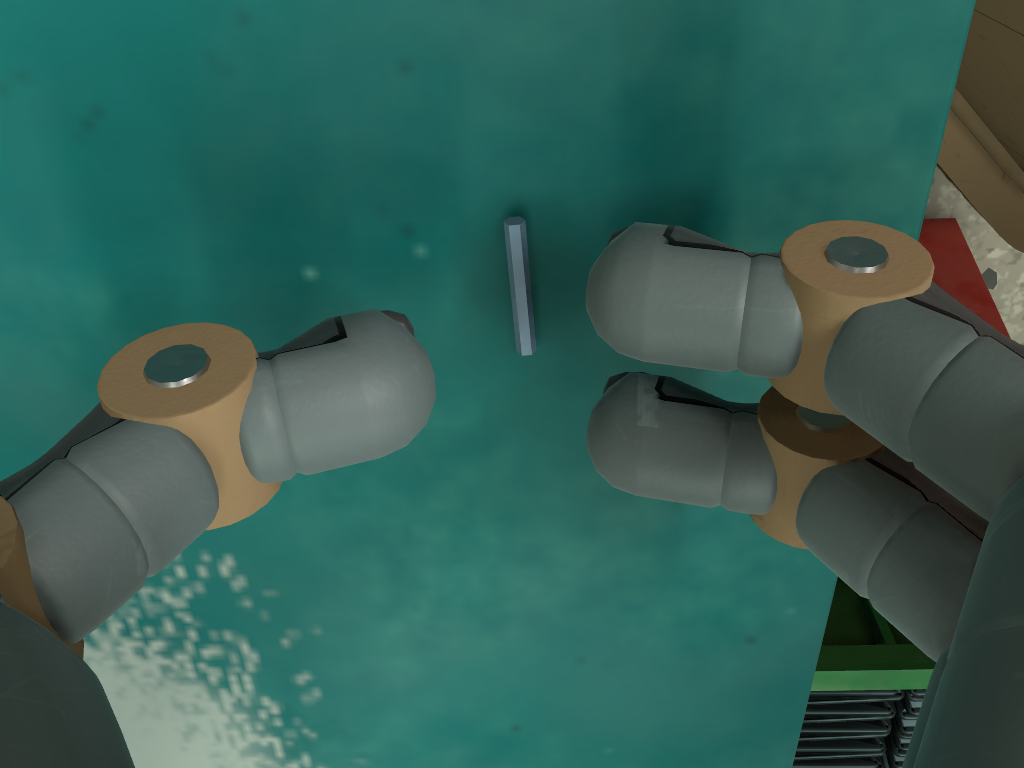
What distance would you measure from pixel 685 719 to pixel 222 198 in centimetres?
11.7

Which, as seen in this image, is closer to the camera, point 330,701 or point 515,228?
point 515,228

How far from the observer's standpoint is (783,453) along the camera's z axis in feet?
0.326

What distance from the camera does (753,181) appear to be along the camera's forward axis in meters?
0.113

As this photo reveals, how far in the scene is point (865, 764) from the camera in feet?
2.466

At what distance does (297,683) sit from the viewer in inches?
6.47

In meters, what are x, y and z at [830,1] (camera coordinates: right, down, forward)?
(0.033, -0.040, 0.102)

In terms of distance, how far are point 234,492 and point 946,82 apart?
0.087 metres

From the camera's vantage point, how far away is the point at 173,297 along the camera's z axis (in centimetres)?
12.2

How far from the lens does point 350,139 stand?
110mm

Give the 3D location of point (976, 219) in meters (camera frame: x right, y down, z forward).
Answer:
(0.444, -0.157, 0.938)

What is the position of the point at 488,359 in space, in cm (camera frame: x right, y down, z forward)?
(-0.3, -0.3, 12.7)

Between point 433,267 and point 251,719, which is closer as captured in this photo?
point 433,267

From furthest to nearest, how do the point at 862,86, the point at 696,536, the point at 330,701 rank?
the point at 330,701 → the point at 696,536 → the point at 862,86

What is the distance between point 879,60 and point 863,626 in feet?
1.504

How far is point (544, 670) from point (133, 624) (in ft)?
0.217

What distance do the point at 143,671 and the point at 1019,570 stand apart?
141mm

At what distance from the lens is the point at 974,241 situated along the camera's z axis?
3.121 feet

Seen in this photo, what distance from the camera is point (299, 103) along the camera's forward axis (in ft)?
0.353

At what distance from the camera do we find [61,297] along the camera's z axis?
0.121m

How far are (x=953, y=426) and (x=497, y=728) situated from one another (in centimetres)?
11.6

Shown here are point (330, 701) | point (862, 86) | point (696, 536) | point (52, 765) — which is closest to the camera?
point (52, 765)

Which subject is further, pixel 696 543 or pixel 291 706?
pixel 291 706
